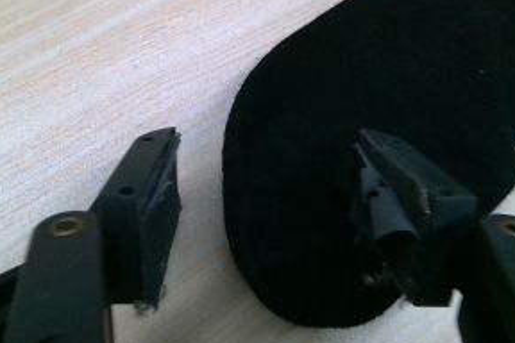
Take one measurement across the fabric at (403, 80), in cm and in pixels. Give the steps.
Physical span ≈ 8.1 cm
Edge pixels: (335, 8), (508, 191)
Span in pixels = √((508 - 335)² + (191 - 8)²) = 252 px
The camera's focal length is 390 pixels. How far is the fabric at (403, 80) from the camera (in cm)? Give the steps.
Distance from the camera = focal length · physical span / span in pixels = 390 · 8.1 / 252 = 12.5 cm
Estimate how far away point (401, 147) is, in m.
0.087
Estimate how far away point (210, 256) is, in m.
0.109
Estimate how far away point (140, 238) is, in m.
0.070
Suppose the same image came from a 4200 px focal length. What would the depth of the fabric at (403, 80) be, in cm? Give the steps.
Distance from the camera = focal length · physical span / span in pixels = 4200 · 8.1 / 252 = 135.0 cm
